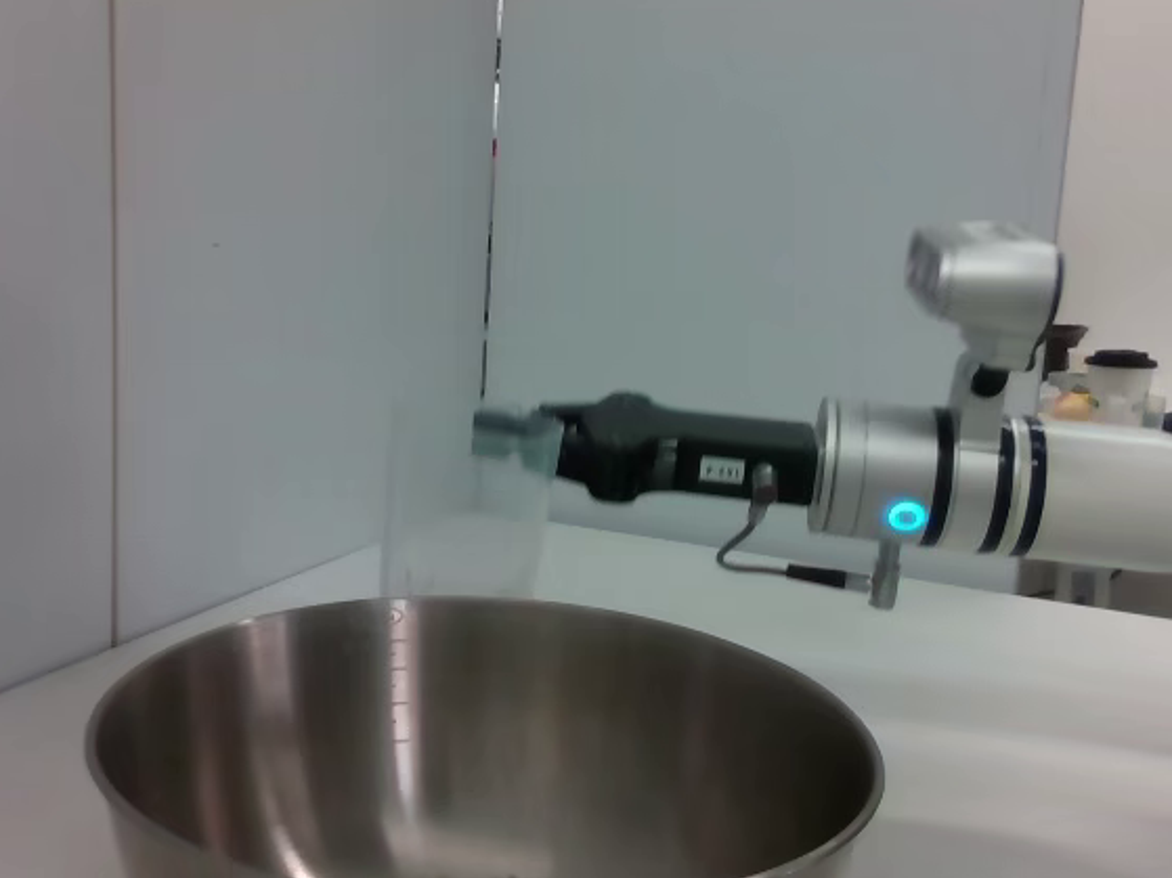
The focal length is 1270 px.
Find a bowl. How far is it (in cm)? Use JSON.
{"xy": [439, 757], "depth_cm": 46.9}
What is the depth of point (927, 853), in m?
0.485
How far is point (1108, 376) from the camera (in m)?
1.968
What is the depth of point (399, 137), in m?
0.883
